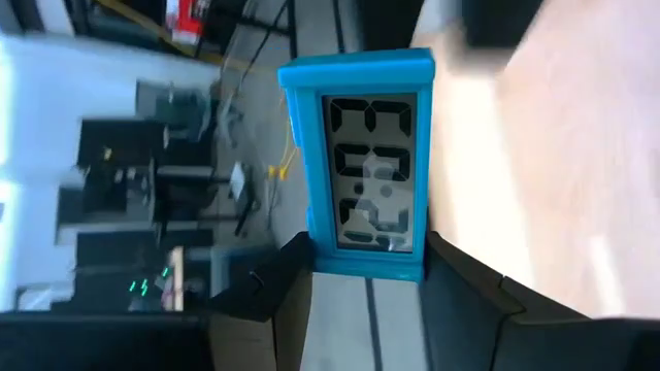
1. I want the depth gap: how far behind pixel (65,230) is pixel (198,147) (m)?
0.84 m
2. I want the depth gap: how far behind the blue digital clock at (361,165) is pixel (73,78) (m)?
3.59 m
3. I want the depth gap: how far behind pixel (315,93) is pixel (152,115) (m)?
3.90 m
4. I want the depth gap: how far behind pixel (232,246) is pixel (147,69) (m)?
1.23 m
5. Distance from pixel (147,69) to the blue digital clock at (361,165) (m)?
4.85 m
6. Any idea how far pixel (232,246) is from pixel (152,115) (m)?
2.19 m
7. What is the direct line distance between pixel (315,93) and pixel (73,78) (m)?
4.77 m
